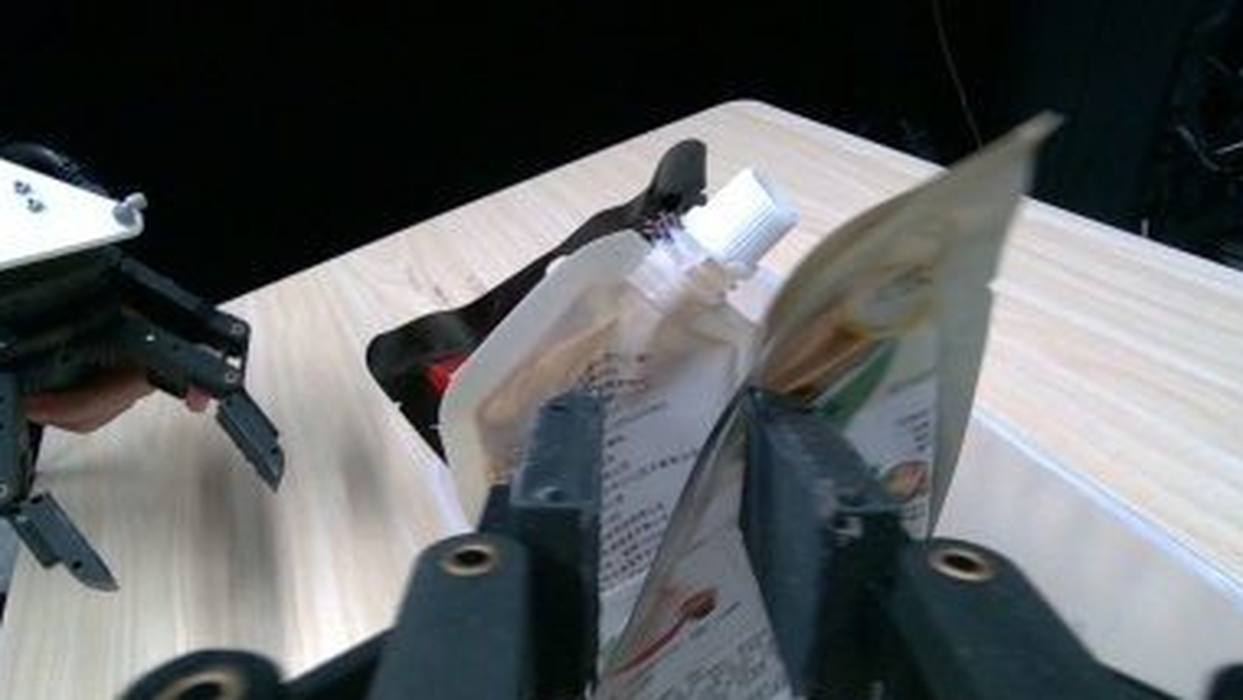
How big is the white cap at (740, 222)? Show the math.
True size ≈ 1.9 cm
Endpoints: (711, 252), (773, 189)
Size in the image = √((773 - 711)² + (252 - 189)²) = 88 px
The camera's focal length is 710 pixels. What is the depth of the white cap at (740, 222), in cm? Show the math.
Distance from the camera = focal length × true size / size in the image = 710 × 1.9 / 88 = 15.3 cm
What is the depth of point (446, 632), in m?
0.061
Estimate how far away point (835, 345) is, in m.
0.110
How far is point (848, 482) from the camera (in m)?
0.079
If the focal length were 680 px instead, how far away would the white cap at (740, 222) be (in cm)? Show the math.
Distance from the camera = focal length × true size / size in the image = 680 × 1.9 / 88 = 14.7 cm
